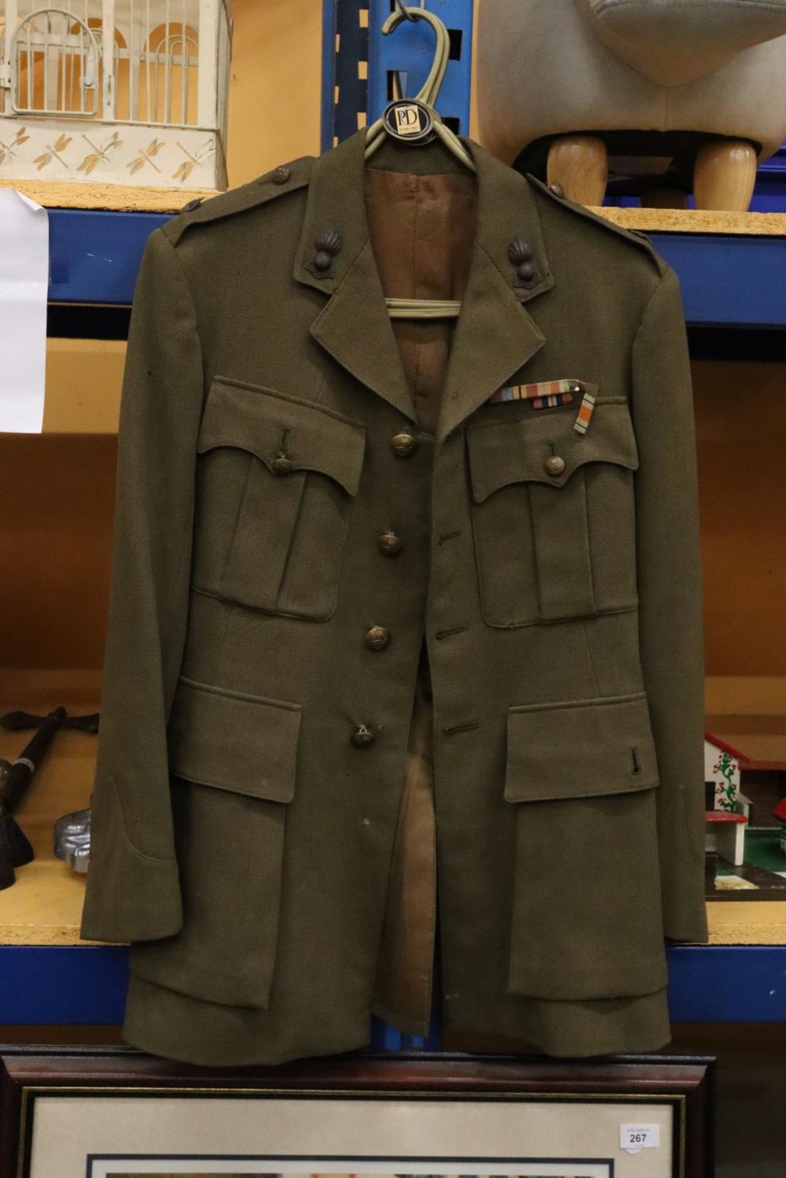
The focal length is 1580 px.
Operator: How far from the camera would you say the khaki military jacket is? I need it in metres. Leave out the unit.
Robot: 1.35
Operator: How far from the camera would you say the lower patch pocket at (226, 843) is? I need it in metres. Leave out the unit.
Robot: 1.31
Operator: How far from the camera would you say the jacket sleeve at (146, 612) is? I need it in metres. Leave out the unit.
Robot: 1.30
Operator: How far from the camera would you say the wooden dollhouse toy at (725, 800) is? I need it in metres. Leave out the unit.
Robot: 1.60
